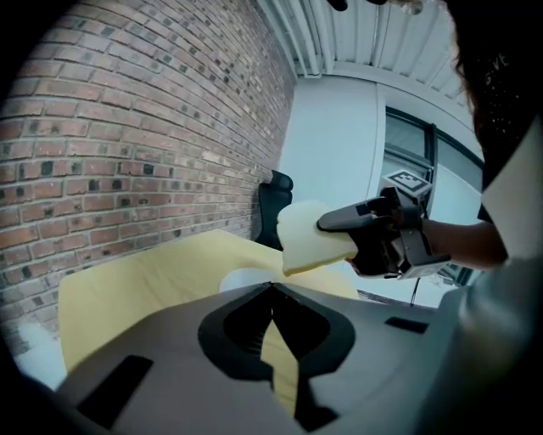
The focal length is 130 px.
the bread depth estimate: 185 millimeters
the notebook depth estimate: not in this picture
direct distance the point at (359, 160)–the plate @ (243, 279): 1601 millimeters
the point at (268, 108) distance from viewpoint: 968 millimeters
